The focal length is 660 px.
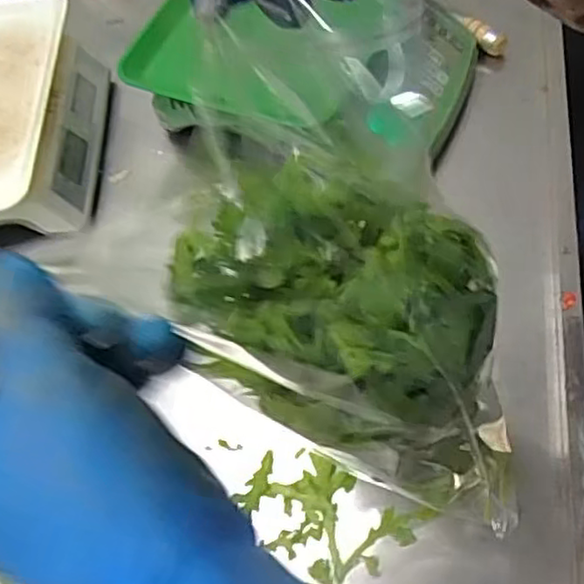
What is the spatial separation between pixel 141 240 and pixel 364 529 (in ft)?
1.248

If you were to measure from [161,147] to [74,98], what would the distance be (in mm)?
95

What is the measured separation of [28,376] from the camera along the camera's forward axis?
0.569 ft

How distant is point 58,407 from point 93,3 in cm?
85.2

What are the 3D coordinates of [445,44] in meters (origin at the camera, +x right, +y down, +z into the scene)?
(0.162, -0.259, 0.656)

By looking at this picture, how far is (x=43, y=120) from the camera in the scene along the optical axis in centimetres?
65.2

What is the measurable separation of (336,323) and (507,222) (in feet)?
1.112

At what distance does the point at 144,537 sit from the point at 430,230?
0.205 metres

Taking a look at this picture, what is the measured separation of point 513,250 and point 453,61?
8.57 inches

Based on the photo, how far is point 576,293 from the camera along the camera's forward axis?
0.533 meters

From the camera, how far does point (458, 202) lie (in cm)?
60.3

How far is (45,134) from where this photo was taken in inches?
25.56

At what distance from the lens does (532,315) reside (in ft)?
1.831

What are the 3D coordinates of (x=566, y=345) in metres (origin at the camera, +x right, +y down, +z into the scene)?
(0.225, 0.043, 0.514)

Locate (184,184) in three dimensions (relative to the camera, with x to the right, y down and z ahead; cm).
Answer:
(-10.9, -11.8, 72.6)

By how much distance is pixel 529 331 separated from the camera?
1.820 ft

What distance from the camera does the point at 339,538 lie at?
50.1 centimetres

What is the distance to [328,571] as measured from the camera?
489mm
